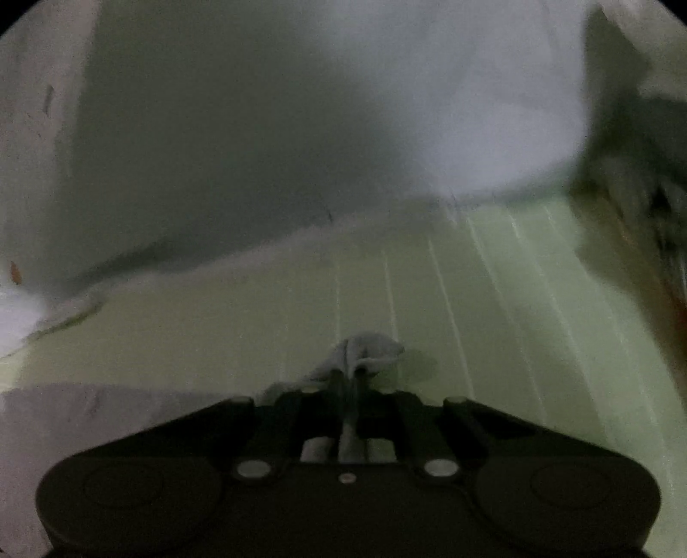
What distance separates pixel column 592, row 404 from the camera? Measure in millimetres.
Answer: 136 millimetres
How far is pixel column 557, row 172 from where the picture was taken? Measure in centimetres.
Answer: 22.4 centimetres
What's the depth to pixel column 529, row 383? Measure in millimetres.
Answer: 157 millimetres
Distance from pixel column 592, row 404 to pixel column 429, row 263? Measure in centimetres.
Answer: 15.1 centimetres
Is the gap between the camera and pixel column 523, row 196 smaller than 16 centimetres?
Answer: No
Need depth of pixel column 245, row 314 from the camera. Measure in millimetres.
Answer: 238 millimetres
